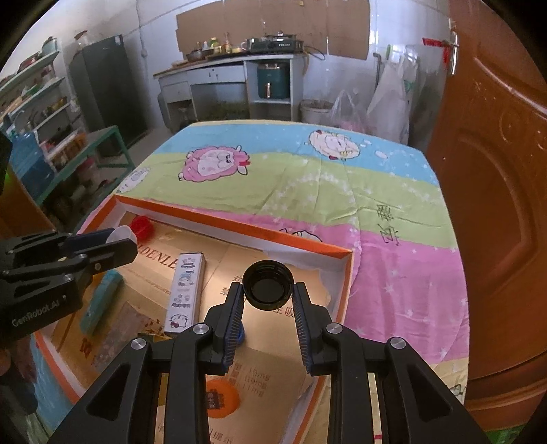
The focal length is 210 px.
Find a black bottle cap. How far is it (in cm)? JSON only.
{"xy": [268, 285], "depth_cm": 12.6}
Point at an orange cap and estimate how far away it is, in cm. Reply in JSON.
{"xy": [219, 400], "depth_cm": 10.5}
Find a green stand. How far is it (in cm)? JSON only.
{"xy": [122, 147], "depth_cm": 117.0}
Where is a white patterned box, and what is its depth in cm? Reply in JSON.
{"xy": [185, 292], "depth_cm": 15.8}
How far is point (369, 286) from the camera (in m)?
0.170
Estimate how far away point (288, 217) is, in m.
0.226
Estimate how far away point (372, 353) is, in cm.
6.4
